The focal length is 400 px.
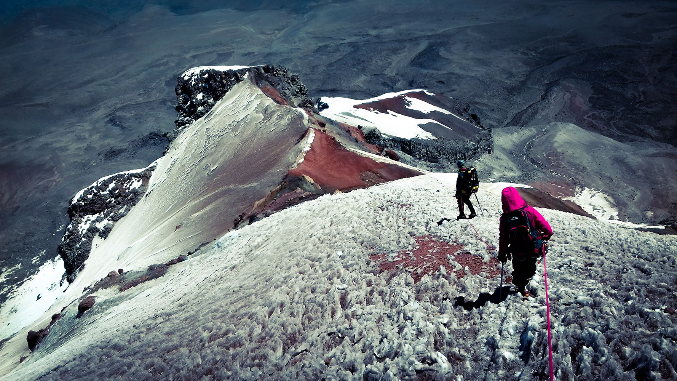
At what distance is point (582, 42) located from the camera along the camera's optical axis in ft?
212

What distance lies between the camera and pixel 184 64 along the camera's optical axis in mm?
75562

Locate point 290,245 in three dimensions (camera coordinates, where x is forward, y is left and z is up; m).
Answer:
(9.57, 1.16, -1.33)

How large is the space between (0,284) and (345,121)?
84.8 feet

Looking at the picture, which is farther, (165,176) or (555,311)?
(165,176)

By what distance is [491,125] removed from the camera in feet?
145

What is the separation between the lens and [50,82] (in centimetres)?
6944

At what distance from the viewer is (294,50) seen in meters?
79.7

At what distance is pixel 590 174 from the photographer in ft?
95.1

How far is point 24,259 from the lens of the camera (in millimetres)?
29172

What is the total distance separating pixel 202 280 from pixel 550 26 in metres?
83.7

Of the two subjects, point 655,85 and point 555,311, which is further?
point 655,85

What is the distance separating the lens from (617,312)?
5305mm

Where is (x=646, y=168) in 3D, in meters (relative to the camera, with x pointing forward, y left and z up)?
(29.00, -22.43, 1.57)

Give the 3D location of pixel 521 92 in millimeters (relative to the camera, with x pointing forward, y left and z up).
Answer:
(52281, -24037, 12931)

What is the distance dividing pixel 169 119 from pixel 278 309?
52.3m

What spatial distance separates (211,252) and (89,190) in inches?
668

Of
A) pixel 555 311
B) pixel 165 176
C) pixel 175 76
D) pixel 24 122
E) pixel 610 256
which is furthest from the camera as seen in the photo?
pixel 175 76

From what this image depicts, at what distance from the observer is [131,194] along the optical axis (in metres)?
25.2

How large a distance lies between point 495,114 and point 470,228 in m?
43.5

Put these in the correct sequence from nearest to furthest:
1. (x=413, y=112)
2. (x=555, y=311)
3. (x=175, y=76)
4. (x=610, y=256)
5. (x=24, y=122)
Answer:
(x=555, y=311)
(x=610, y=256)
(x=413, y=112)
(x=24, y=122)
(x=175, y=76)

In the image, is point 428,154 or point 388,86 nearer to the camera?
point 428,154

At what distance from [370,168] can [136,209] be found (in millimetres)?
14755
